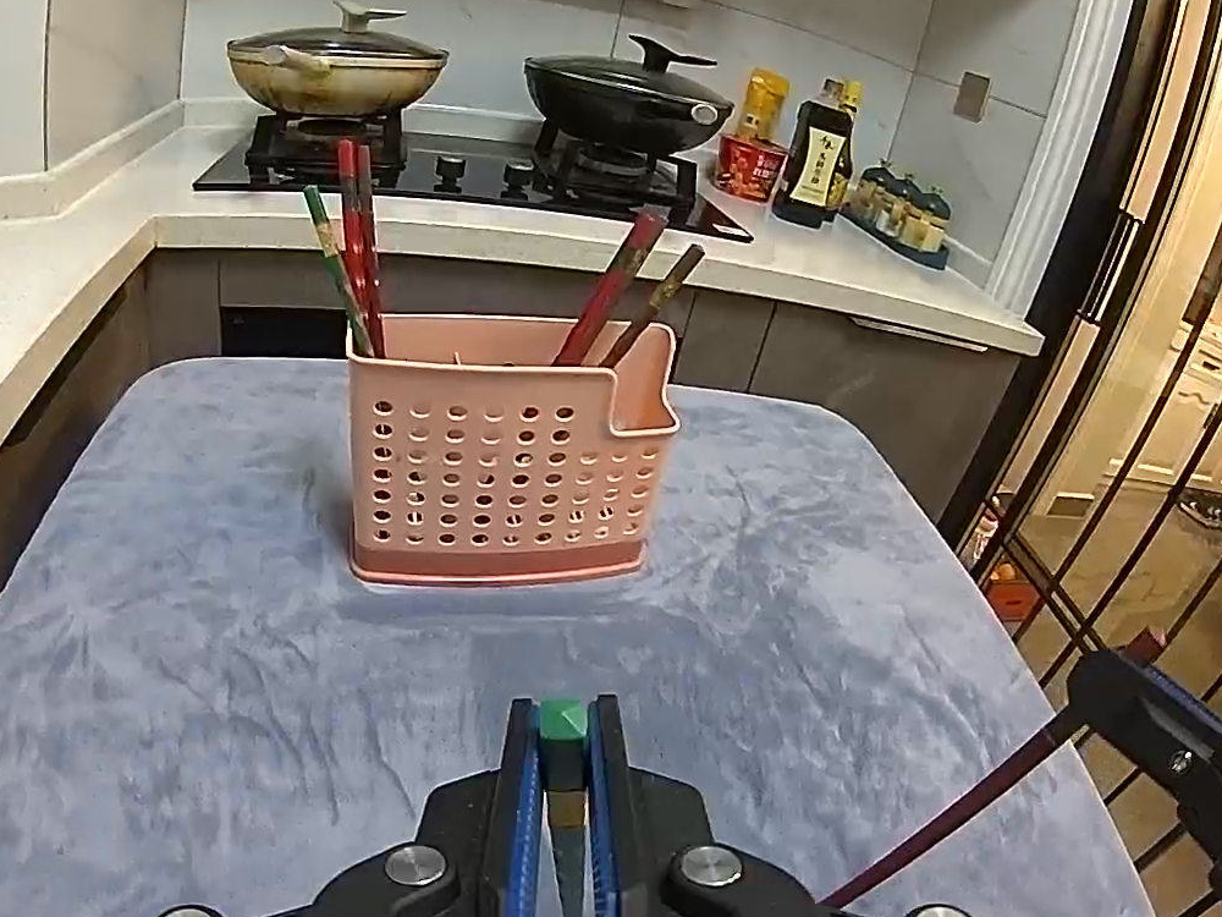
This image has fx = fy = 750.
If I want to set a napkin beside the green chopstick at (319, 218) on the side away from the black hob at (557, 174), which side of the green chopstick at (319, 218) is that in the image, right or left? left
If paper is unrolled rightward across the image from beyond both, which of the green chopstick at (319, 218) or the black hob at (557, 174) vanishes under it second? the black hob
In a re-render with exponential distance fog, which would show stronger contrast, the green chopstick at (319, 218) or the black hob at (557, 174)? the green chopstick
